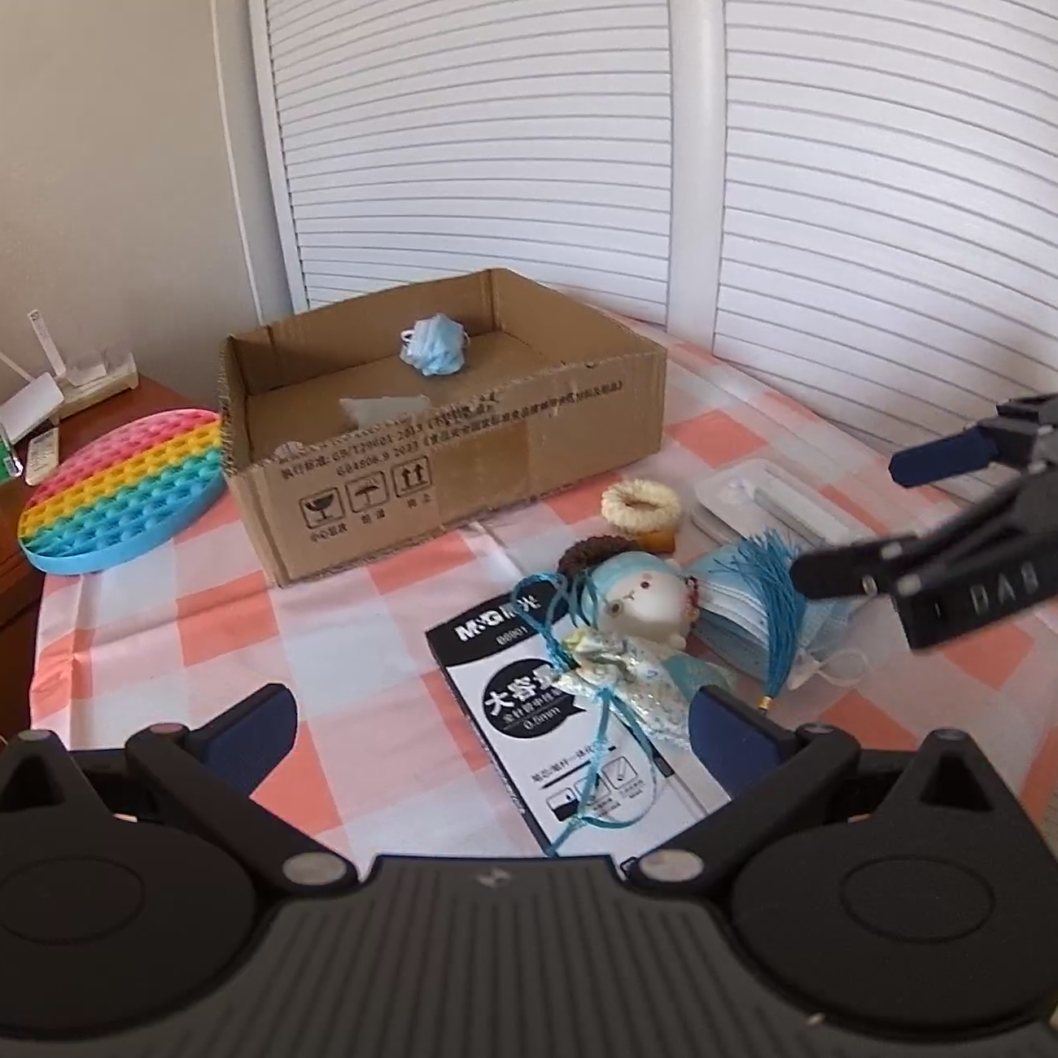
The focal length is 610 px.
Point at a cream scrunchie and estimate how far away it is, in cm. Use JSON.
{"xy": [637, 504], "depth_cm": 35.2}
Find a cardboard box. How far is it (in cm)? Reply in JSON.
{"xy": [556, 398], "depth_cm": 32.0}
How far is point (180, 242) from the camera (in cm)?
81.9
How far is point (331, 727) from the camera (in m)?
0.253
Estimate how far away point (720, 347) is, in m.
0.535
